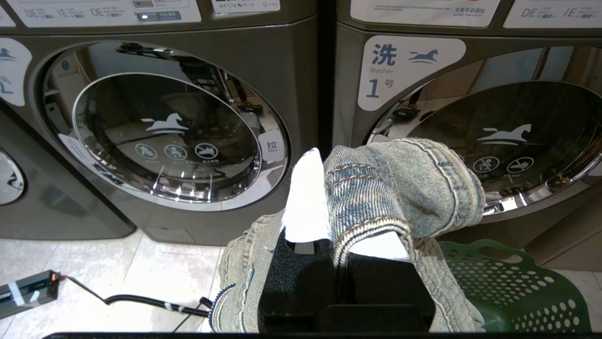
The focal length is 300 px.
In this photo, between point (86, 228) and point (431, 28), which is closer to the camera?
point (431, 28)

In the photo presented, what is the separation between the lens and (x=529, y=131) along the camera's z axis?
0.587 metres

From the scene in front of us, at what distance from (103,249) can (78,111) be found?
29.95 inches

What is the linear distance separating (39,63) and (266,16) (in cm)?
41.3

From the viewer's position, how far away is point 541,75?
0.476m

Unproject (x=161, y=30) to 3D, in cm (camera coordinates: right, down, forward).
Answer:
(-21.4, -21.3, 47.6)

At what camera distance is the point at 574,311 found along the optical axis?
2.500ft

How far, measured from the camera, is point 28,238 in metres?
1.196

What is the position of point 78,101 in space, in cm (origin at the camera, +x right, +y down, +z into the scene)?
(-44.3, -13.2, 61.5)

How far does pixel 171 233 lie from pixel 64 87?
0.636 meters

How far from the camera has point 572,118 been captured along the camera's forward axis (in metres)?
0.556

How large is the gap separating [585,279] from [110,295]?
1.726m

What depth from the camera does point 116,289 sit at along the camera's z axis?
1086 mm

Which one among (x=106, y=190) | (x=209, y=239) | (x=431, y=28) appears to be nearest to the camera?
(x=431, y=28)

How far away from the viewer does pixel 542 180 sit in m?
0.706

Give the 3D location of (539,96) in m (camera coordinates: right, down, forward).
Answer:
(0.409, -0.122, 0.516)

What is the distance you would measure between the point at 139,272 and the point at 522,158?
123.1 cm

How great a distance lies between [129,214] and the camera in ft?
3.270

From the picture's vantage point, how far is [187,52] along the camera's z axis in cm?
50.5

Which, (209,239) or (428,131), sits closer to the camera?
(428,131)

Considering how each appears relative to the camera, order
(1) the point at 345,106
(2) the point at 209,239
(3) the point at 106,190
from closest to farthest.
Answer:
(1) the point at 345,106, (3) the point at 106,190, (2) the point at 209,239

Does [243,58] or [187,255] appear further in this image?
[187,255]

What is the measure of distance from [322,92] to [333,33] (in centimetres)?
13.8
